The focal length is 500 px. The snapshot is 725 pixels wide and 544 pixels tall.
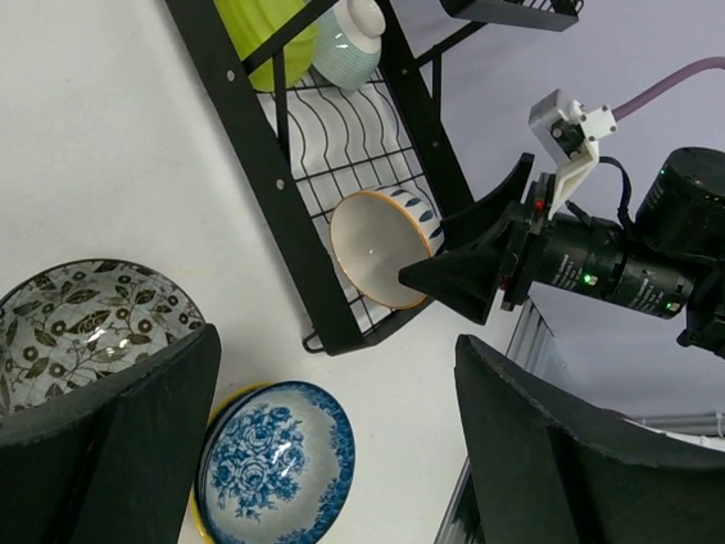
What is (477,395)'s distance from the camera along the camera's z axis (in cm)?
12.0

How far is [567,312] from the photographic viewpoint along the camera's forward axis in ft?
2.65

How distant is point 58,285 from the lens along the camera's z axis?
0.28 metres

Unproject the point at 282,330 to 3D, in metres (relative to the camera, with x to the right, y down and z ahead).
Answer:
(-0.071, 0.052, 0.446)

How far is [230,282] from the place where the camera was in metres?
0.42

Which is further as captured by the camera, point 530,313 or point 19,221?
point 530,313

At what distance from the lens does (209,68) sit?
41.4 centimetres

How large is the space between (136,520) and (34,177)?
0.32 m

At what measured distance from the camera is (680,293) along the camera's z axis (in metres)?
0.35

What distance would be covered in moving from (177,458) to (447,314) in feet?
1.78

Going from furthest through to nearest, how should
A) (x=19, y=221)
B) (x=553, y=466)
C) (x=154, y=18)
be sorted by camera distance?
(x=154, y=18)
(x=19, y=221)
(x=553, y=466)

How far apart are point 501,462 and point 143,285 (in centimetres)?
25.9

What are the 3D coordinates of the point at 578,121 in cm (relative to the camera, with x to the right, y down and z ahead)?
(13.7, -9.6, 32.2)

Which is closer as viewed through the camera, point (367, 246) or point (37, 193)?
point (37, 193)

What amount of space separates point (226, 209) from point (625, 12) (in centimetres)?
47.7

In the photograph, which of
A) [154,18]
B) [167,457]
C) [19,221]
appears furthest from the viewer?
[154,18]

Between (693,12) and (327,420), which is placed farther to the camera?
(693,12)

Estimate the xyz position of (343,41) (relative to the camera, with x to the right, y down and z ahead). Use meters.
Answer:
(-0.020, -0.238, 0.522)

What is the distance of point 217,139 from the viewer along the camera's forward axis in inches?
17.61

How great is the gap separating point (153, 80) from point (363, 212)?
0.680 ft

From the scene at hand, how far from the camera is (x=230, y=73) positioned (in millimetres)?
404

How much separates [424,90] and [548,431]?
58.8 cm

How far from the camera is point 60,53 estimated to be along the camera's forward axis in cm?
36.5
